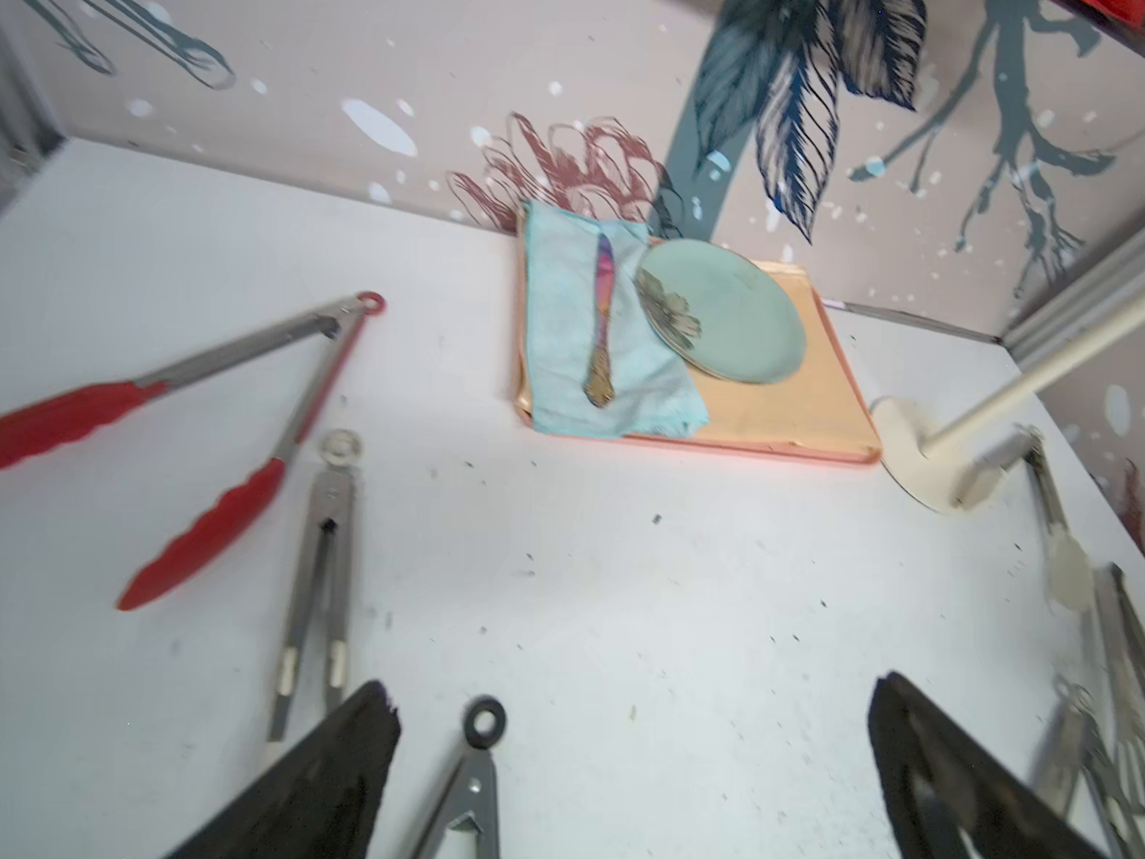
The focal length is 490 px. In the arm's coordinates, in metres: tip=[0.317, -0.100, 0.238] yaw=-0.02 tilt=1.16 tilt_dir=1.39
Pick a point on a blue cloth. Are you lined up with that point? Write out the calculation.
Blue cloth: pixel (657, 405)
Where the gripper would land, going straight down: (484, 780)
Offset right in the image ≈ 0.096 m
Offset up in the image ≈ 0.238 m
Image right, in the arm's axes = (cos(yaw), sin(yaw)) = (cos(-0.02), sin(-0.02)) = (1.000, -0.020)
Image up, in the arm's axes = (-sin(yaw), cos(yaw)) = (0.020, 1.000)
Move = offset right × image right + offset up × image up = 0.096 × (1.000, -0.020) + 0.238 × (0.020, 1.000) = (0.101, 0.236) m
Target = tip + move = (0.317, -0.100) + (0.101, 0.236) = (0.418, 0.136) m
Length of the move = √(0.101² + 0.236²) = 0.257 m
Lined up (within 0.02 m)? 0.257 ≥ 0.02, so no
